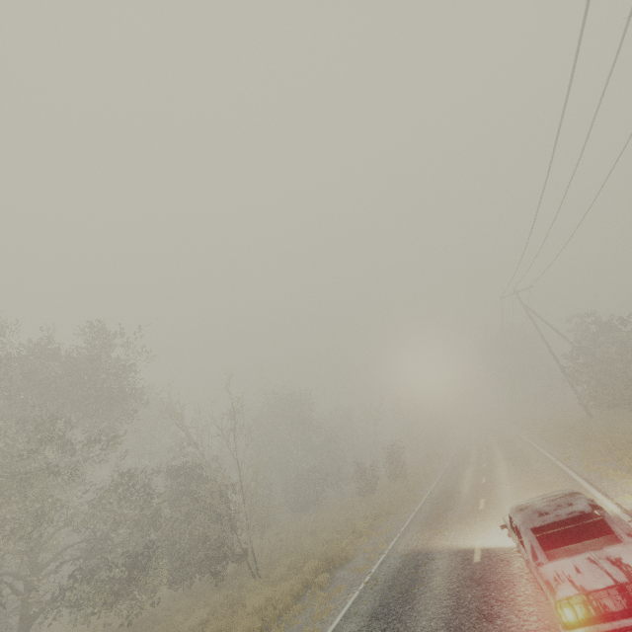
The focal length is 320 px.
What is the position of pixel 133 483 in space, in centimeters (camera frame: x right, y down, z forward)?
(-892, 820, 1548)

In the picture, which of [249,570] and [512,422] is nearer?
[249,570]

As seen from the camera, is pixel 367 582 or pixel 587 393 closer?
pixel 367 582

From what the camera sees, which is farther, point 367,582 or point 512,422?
point 512,422

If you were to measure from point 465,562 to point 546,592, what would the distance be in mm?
4550

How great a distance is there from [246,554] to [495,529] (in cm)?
1285

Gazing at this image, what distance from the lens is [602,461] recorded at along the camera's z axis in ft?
44.5

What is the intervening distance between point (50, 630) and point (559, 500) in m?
29.3

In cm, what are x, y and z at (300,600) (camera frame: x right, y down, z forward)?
(-52, 967, 1073)

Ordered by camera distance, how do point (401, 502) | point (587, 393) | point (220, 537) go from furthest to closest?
point (587, 393)
point (401, 502)
point (220, 537)

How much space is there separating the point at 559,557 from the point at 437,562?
509cm

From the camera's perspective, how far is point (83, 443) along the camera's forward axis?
41.7 feet

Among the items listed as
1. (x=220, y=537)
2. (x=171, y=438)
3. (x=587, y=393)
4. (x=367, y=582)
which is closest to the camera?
(x=367, y=582)

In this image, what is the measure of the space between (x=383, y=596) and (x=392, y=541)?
5222 mm

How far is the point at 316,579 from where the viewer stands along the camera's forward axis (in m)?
11.3

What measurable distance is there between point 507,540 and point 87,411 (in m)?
19.5

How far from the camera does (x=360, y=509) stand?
2272 cm

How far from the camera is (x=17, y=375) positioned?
16.9 metres

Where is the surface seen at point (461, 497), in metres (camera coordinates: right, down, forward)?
(7.06, 8.78, 15.31)

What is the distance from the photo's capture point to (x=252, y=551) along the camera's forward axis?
15.6m

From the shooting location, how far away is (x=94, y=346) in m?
17.3
